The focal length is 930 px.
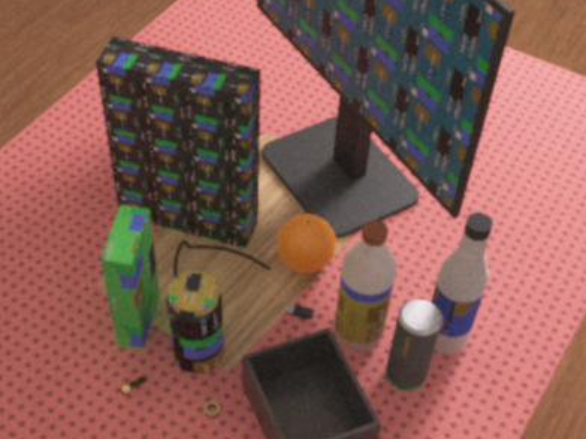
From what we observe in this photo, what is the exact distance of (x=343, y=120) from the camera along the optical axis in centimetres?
136.7

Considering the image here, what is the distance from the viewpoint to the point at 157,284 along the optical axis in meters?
1.24

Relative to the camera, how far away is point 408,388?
1176mm

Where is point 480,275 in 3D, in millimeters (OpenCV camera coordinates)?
(225, 68, 1116)

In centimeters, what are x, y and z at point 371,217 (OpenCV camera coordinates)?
(11.5, -0.3, 136.8)

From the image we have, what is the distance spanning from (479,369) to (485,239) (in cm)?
22.1

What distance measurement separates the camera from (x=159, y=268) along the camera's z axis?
130.1 centimetres

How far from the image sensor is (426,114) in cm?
114.7

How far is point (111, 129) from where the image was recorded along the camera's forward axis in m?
1.23

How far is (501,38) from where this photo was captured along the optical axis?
0.97 m

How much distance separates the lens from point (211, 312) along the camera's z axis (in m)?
1.10

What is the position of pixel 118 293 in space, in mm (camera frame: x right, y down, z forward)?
(-212, 90, 1121)

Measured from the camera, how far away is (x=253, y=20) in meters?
1.69

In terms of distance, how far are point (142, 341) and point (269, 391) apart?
178mm
